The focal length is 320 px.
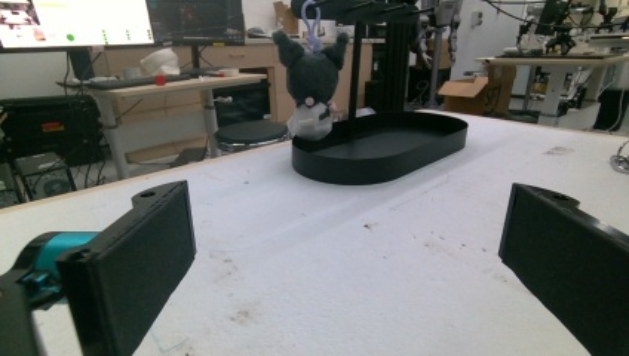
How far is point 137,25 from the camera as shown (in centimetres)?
149.6

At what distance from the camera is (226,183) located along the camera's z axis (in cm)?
35.4

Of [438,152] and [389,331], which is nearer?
[389,331]

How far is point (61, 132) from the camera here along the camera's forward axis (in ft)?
7.036

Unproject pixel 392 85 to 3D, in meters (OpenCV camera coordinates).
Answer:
(0.619, -0.717, 2.519)

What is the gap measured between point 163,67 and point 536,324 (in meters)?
1.812

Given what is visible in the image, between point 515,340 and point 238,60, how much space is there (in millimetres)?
2570

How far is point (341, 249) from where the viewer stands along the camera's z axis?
9.20 inches

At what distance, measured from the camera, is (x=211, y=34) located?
1792 millimetres

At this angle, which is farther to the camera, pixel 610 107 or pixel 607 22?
pixel 610 107

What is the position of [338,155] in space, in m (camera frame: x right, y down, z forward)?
(0.034, -0.029, 0.433)

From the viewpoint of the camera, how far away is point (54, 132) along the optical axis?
2127mm

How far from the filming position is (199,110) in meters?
1.947

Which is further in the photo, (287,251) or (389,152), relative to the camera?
(389,152)

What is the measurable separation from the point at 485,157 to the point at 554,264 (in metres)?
0.382

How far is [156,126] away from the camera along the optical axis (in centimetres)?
173.4

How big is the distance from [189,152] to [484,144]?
6.832ft
